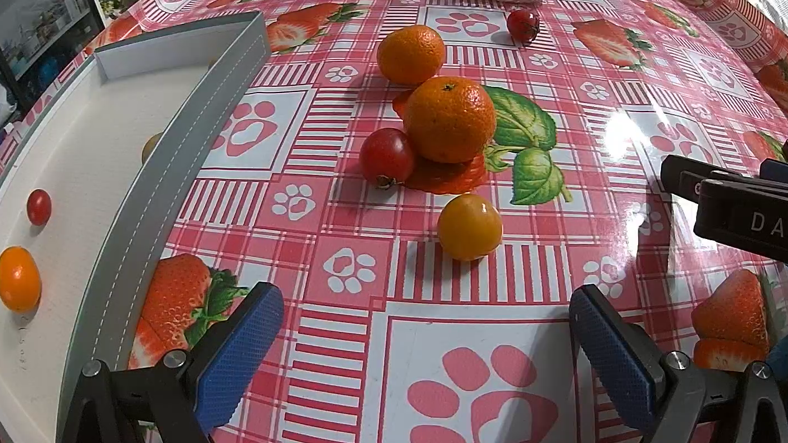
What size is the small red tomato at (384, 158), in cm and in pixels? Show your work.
True size ≈ 2.2 cm
Opposite edges: (360, 167), (412, 148)
Size in the image = √((412 − 360)² + (167 − 148)²) = 55 px
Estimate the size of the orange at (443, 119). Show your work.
True size ≈ 3.8 cm
Opposite edges: (403, 119), (495, 119)
Size in the image = 495 − 403 = 92 px
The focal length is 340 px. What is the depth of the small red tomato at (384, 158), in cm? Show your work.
Distance = focal length × true size ÷ size in the image = 340 × 2.2 ÷ 55 = 13.6 cm
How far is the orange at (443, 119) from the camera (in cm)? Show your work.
Distance = focal length × true size ÷ size in the image = 340 × 3.8 ÷ 92 = 14.0 cm
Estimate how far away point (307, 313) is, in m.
0.11
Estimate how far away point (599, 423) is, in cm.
8.5
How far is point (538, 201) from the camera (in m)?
0.14
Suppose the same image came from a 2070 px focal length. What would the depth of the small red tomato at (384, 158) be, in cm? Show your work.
Distance = focal length × true size ÷ size in the image = 2070 × 2.2 ÷ 55 = 82.8 cm
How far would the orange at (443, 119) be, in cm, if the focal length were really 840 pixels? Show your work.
Distance = focal length × true size ÷ size in the image = 840 × 3.8 ÷ 92 = 34.7 cm
